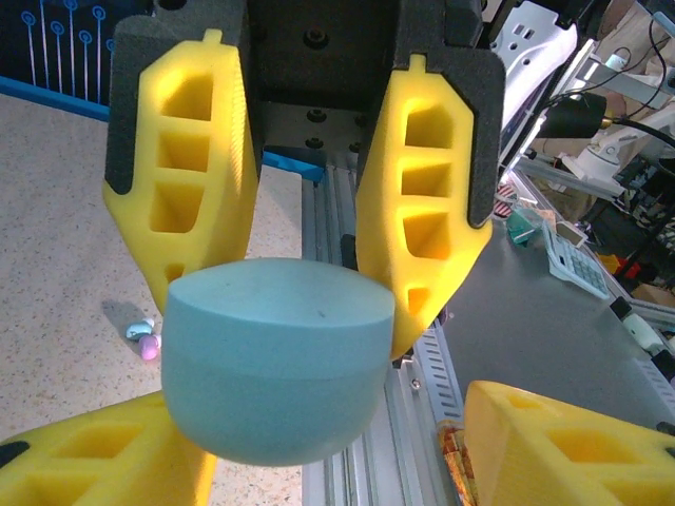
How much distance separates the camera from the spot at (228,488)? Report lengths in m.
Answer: It's about 0.29 metres away.
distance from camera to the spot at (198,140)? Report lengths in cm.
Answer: 9 centimetres, roughly.
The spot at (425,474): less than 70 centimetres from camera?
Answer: yes
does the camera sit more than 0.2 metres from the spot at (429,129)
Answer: no
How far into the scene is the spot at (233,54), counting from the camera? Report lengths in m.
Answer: Around 0.09 metres.
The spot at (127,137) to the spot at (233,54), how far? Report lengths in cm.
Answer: ~3 centimetres
